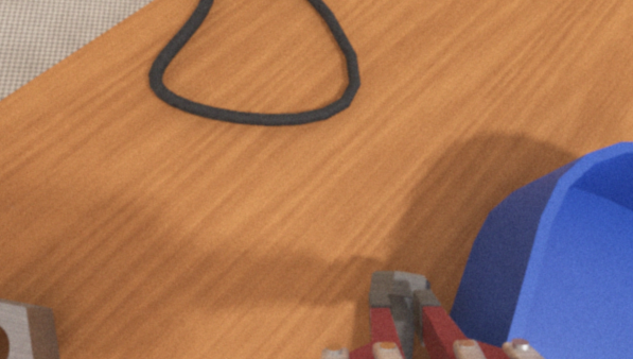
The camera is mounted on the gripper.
<question>What's the as-the-crow-flies distance from the spot at pixel column 302, row 310 to the spot at pixel column 234, row 186, in cm? Just the number.</question>
<answer>7.0</answer>
<question>Figure out the depth difference between the spot at pixel column 492, row 18 and the closer spot at pixel column 472, row 236
(Unit: cm) Just the number.</question>
<answer>5.0</answer>
<question>Depth estimate for the spot at pixel column 558, row 320, please. (Unit: cm) Just the number.</question>
<answer>19.8</answer>
<question>I'd like to know the distance between the spot at pixel column 492, row 18 and the spot at pixel column 510, row 265. (Unit: cm) Just the number.</question>
<answer>17.5</answer>
